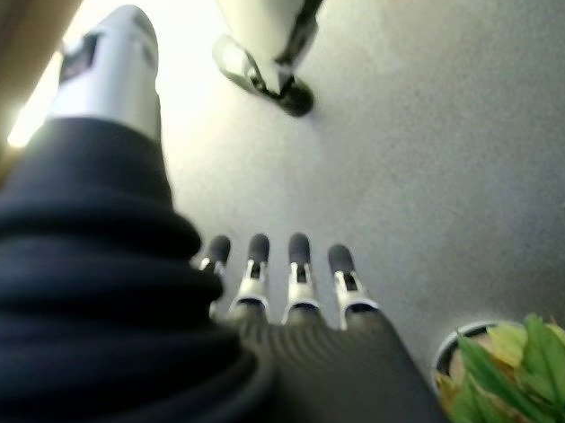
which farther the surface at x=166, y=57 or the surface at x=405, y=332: the surface at x=405, y=332
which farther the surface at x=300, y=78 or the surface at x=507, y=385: the surface at x=300, y=78
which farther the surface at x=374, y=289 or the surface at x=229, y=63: the surface at x=374, y=289
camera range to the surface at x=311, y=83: 43.6 centimetres
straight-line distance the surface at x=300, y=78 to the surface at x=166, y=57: 20.8 centimetres
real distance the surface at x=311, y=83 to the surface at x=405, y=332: 47.0 centimetres
